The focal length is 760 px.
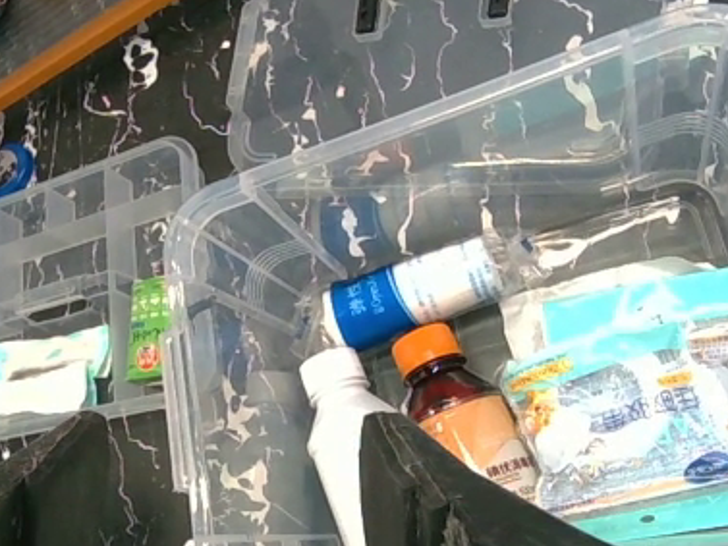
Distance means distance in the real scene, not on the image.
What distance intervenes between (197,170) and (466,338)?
0.185m

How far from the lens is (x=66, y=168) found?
1.608 ft

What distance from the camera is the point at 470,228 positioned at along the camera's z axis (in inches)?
14.17

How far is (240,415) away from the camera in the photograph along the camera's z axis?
30.0 centimetres

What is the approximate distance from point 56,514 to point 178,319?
18.7 centimetres

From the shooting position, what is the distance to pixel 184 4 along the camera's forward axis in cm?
49.3

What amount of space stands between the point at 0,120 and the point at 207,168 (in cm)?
18.7

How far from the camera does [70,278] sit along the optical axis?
1.504 feet

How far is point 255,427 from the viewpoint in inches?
12.28

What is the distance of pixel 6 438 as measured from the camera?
442 mm

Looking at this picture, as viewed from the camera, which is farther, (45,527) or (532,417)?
(532,417)

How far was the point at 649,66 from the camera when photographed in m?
0.267

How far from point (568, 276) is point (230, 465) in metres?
0.178

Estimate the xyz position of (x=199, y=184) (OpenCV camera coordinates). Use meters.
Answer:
(-0.094, -0.051, 0.434)

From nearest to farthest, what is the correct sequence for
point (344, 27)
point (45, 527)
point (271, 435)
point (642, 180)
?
point (45, 527) → point (271, 435) → point (642, 180) → point (344, 27)

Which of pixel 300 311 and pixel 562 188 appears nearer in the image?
pixel 562 188

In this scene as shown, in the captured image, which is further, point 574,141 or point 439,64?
point 439,64

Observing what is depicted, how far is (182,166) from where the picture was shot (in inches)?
17.02

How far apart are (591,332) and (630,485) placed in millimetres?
63

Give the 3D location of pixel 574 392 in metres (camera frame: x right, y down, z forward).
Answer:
(0.082, 0.047, 0.306)

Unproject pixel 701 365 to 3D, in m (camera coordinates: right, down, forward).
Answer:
(0.127, 0.036, 0.301)

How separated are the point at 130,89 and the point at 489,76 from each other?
23.0 cm

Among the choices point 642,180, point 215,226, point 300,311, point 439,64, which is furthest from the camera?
point 439,64
